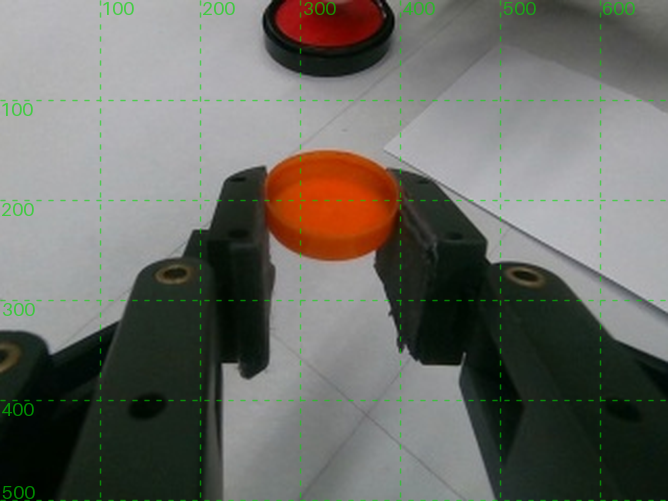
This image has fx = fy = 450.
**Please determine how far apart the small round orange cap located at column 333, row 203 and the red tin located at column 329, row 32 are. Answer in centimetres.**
Roughly 15.9 centimetres in a straight line.

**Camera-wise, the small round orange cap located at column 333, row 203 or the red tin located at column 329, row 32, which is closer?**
The small round orange cap.

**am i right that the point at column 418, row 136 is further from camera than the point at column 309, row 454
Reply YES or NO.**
YES

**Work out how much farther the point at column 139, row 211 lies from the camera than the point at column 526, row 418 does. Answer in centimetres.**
11.5 centimetres, approximately.

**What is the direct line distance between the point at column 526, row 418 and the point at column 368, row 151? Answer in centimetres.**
Roughly 15.5 centimetres.

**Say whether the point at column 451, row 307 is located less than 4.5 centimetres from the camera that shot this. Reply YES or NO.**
NO

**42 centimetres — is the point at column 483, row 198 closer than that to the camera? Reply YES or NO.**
YES

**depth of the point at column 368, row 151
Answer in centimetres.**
I'd estimate 20.4 centimetres.

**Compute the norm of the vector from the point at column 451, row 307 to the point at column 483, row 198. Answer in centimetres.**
I get 11.4 centimetres.

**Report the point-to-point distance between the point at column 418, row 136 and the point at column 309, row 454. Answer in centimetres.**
That's roughly 14.2 centimetres.

